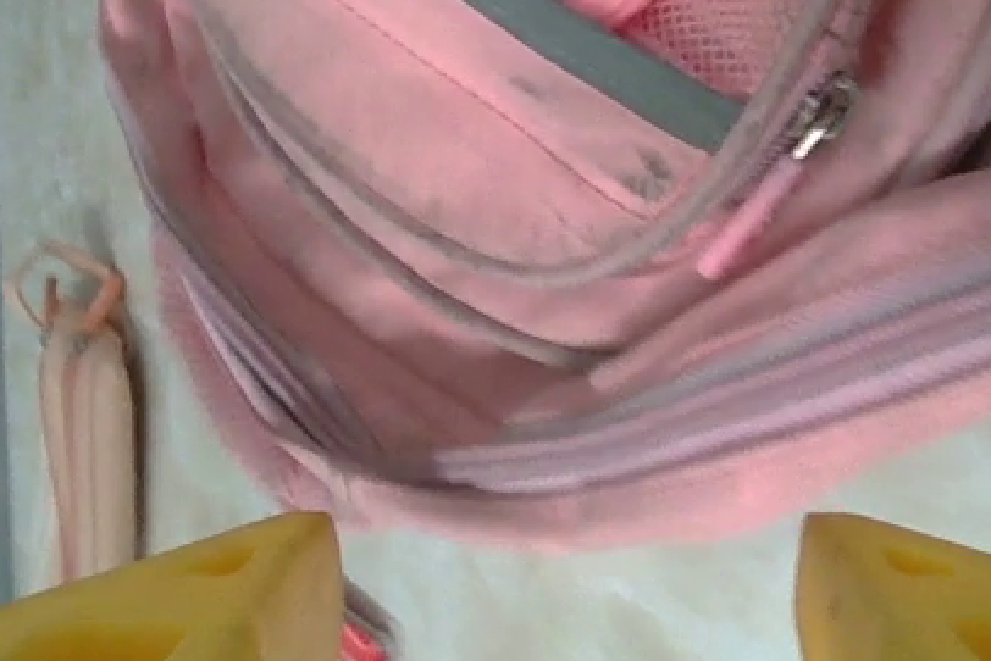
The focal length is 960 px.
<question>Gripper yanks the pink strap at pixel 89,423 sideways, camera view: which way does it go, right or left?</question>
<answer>Right</answer>
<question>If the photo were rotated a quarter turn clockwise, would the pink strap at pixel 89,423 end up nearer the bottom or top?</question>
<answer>Top</answer>
